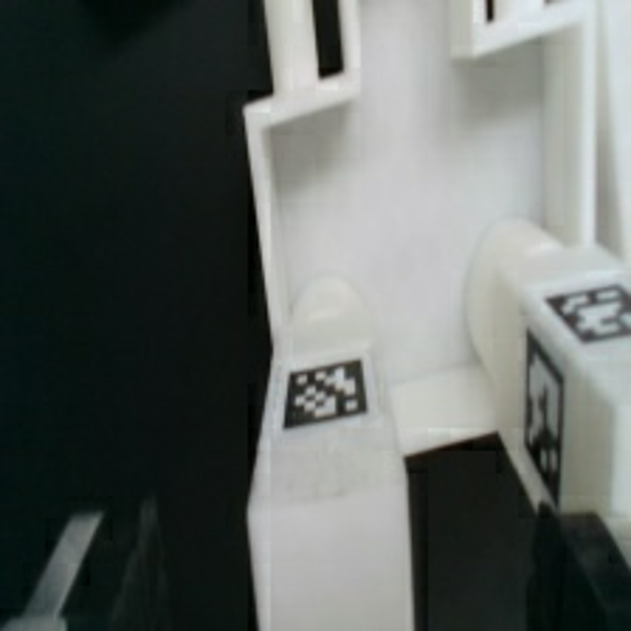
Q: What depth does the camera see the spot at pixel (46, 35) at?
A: about 15.3 cm
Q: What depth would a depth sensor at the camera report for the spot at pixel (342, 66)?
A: about 15.4 cm
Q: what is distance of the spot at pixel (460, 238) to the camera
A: about 15.6 cm
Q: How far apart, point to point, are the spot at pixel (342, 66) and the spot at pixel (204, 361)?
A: about 8.1 cm
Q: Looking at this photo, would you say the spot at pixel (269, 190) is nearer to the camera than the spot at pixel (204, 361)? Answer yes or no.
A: yes
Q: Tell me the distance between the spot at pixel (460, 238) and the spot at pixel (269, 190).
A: about 6.8 cm
